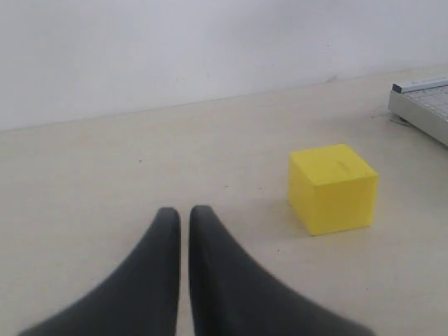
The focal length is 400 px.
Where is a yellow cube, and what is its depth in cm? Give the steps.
Pixel: (331, 182)
Opposite edges: (288, 196), (377, 182)
Apparent size = sqrt((377 - 288)**2 + (196 - 182)**2) = 90 px
Real size ~ 8.9 cm
Depth = focal length * real size / apparent size = 400 * 8.9 / 90 = 39.6 cm
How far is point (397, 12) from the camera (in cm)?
67.3
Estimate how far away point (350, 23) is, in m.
0.670
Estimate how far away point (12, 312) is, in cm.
34.5
